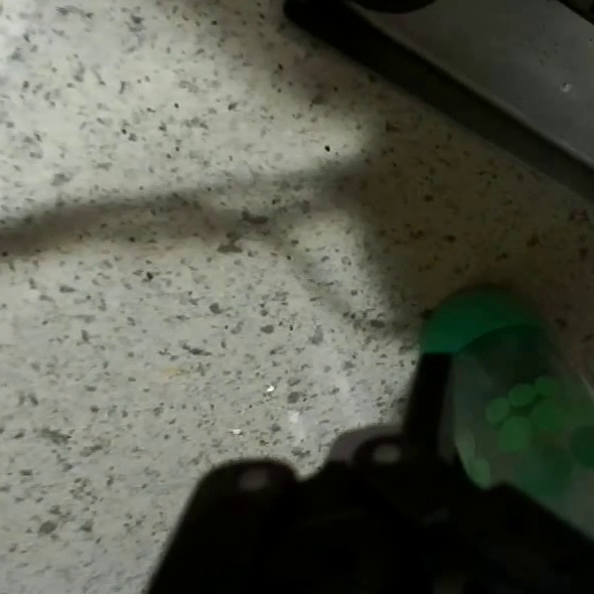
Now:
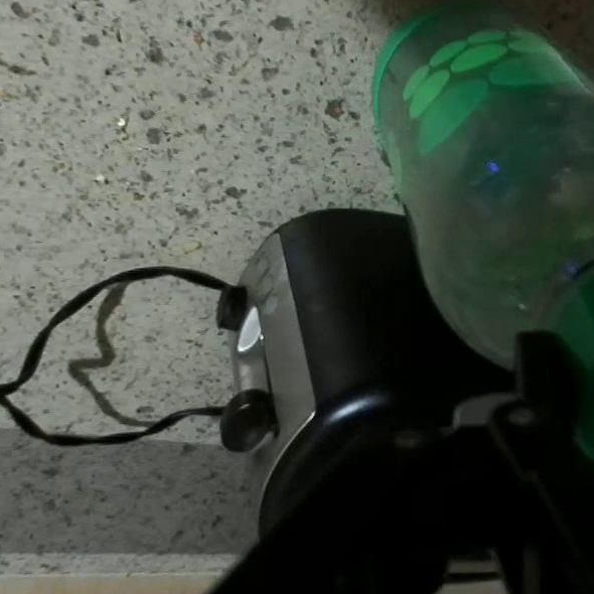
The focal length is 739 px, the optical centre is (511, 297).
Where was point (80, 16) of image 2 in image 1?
[265, 312]
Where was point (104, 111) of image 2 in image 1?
[258, 380]
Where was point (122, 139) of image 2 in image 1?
[265, 400]
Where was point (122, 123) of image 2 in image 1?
[270, 389]
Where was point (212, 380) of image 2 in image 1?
hidden
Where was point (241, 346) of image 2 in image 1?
hidden
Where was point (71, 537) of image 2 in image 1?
out of view
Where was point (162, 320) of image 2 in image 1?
hidden
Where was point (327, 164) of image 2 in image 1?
hidden
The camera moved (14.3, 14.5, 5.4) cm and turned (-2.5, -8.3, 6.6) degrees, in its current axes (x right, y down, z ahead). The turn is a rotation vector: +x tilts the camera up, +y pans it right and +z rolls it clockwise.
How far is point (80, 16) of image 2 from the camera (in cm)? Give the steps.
Same point in image 1: (265, 312)
Lens distortion: small
Without the rotation = (265, 312) rotated by (2.5, 8.3, -6.6) degrees = (380, 301)
Disparity in x = 380 − 80 = 300 px
Pixels from centre = 380 − 511 = -131 px
Depth = (focal length × move right − pixels from centre × move ahead) ÷ disparity = (739 × 14.3 − (-131) × 5.4) ÷ 300 = (10567.7 − (-707.4)) ÷ 300 = 11275.1 ÷ 300 = 37.6 cm
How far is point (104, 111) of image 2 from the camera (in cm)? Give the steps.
Same point in image 1: (258, 380)
Lens distortion: small
Without the rotation = (258, 380) rotated by (2.5, 8.3, -6.6) degrees = (382, 366)
Disparity in x = 382 − 104 = 278 px
Pixels from centre = 382 − 511 = -129 px
Depth = (focal length × move right − pixels from centre × move ahead) ÷ disparity = (739 × 14.3 − (-129) × 5.4) ÷ 278 = (10567.7 − (-696.6)) ÷ 278 = 11264.3 ÷ 278 = 40.5 cm
